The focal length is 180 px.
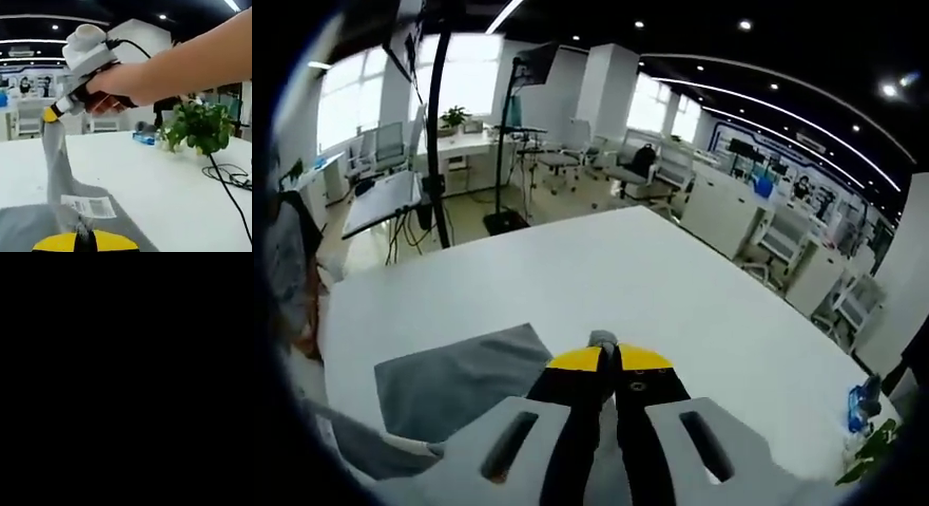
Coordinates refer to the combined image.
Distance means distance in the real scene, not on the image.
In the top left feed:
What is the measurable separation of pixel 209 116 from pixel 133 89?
651mm

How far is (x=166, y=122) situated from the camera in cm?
94.3

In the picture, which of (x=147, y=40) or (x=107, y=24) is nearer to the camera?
(x=147, y=40)

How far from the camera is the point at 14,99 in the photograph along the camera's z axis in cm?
255.3

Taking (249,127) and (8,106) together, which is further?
(249,127)

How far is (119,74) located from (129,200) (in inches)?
14.87

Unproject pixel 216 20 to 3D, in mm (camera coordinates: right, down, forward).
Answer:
(2125, -2387, 3215)

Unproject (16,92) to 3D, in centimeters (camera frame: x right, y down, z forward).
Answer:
(-197.5, -67.5, 289.1)

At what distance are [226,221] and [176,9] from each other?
3.940m

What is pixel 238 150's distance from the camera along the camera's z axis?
47.12 inches

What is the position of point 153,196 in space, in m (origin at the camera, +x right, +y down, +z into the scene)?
(0.091, 0.213, 0.526)

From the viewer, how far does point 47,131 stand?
324 mm

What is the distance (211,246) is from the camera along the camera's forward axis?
1.041 ft

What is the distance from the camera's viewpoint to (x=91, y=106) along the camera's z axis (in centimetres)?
32.2

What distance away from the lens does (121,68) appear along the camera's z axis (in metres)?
0.254

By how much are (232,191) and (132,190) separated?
0.406m

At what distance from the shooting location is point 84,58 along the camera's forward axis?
0.267 m

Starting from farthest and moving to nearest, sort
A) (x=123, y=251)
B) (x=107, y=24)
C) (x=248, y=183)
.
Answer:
(x=107, y=24) > (x=248, y=183) > (x=123, y=251)

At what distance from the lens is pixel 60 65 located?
5.922 m

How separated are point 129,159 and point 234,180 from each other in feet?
1.639

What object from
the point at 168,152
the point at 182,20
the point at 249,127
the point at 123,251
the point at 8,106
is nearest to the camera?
the point at 123,251

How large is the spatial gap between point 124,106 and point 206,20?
166.69 inches

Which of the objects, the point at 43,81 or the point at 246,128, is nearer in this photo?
the point at 246,128
